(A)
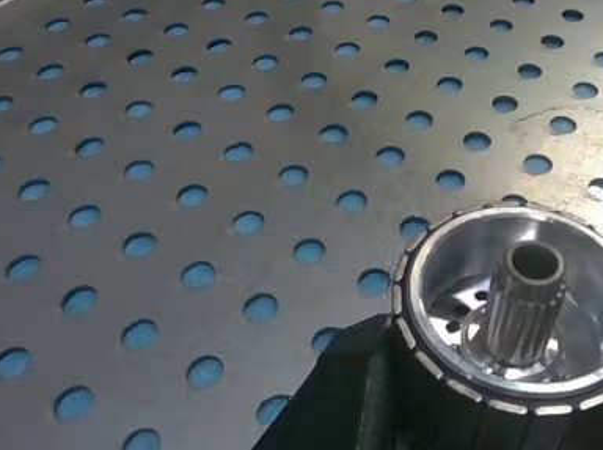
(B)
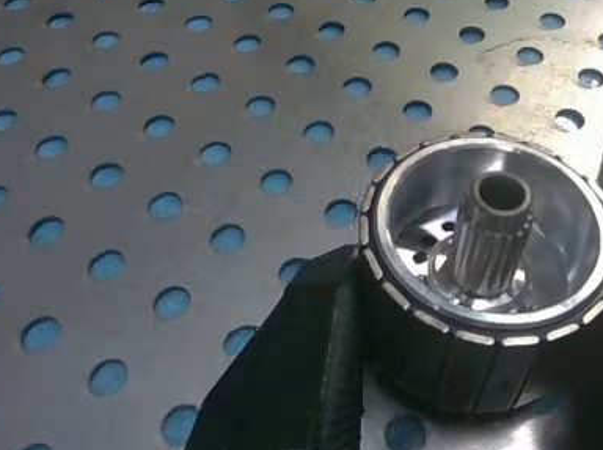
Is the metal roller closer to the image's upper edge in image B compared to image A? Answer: yes
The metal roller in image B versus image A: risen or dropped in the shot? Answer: risen
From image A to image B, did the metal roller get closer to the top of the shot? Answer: yes
